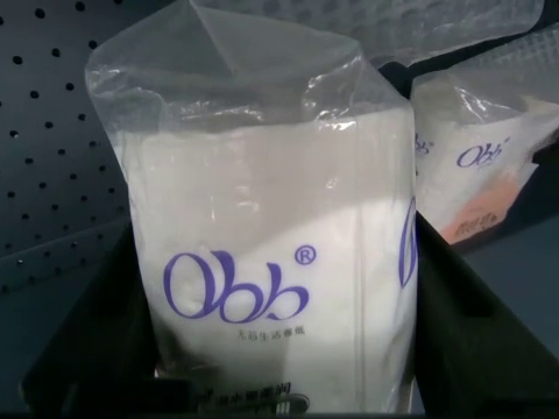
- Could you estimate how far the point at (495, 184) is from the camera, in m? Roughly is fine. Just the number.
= 0.37
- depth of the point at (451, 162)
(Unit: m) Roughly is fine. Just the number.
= 0.33
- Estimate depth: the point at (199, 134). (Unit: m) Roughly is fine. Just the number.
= 0.08
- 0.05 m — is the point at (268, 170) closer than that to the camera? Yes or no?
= no
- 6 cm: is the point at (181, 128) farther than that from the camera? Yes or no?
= yes
